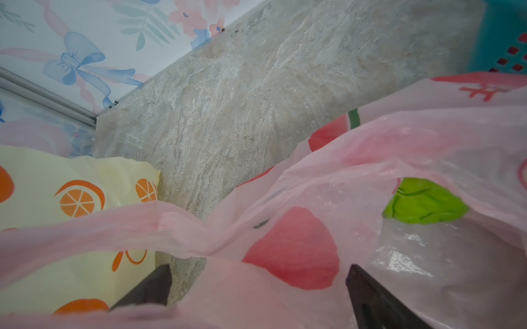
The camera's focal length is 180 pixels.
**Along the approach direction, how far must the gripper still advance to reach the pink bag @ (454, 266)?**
Approximately 4.4 cm.

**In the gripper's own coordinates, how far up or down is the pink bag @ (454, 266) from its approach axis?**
It's 5.6 cm down.

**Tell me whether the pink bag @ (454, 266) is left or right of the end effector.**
That's right.

